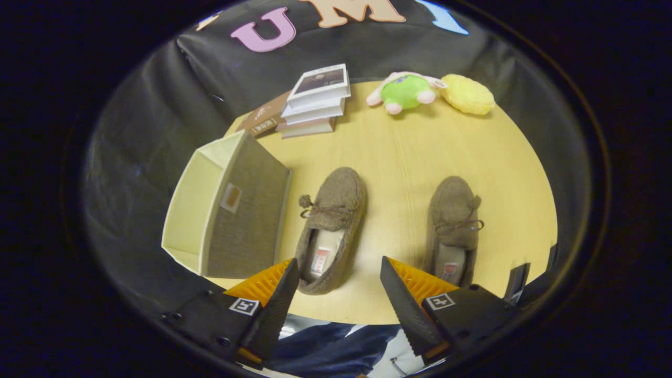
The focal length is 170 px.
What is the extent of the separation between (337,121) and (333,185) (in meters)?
0.287

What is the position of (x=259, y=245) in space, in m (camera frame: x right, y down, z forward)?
(-0.142, 0.101, 0.265)

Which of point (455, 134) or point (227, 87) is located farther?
point (227, 87)

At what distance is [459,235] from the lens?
6.62 inches

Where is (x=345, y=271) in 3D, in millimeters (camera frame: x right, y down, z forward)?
(8, 142, 258)

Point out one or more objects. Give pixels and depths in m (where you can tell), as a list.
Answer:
- yellow cushion (467,94)
- round wooden table (409,152): 0.333 m
- storage box (231,207): 0.213 m

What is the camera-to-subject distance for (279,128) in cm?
44.4

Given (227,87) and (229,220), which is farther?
(227,87)

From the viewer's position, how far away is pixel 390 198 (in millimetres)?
296

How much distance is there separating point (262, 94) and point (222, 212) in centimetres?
90.8

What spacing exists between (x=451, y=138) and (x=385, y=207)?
26.0 cm

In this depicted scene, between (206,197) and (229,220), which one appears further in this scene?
(206,197)

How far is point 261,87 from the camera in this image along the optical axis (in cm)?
68.5

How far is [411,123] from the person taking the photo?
1.231ft

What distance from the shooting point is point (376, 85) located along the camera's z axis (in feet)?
1.703

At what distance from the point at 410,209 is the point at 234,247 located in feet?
0.952

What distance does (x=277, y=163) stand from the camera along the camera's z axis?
0.349 m

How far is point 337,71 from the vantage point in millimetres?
417
